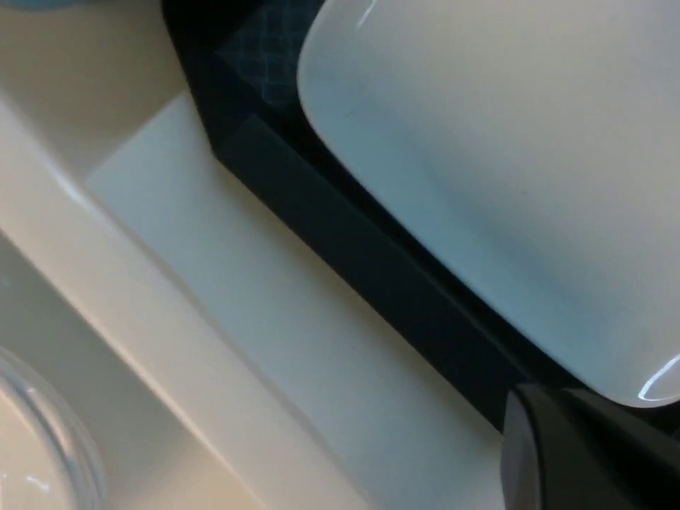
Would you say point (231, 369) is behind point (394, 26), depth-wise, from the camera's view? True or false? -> false
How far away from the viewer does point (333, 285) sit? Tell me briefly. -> I'd estimate 0.28 meters.
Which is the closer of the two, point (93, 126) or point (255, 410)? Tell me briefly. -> I'd say point (255, 410).
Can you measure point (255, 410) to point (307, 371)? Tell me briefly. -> Estimated: 0.14 meters.
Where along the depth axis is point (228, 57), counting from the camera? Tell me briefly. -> Estimated at 0.27 meters.
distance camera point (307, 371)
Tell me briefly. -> Somewhere near 0.28 meters.
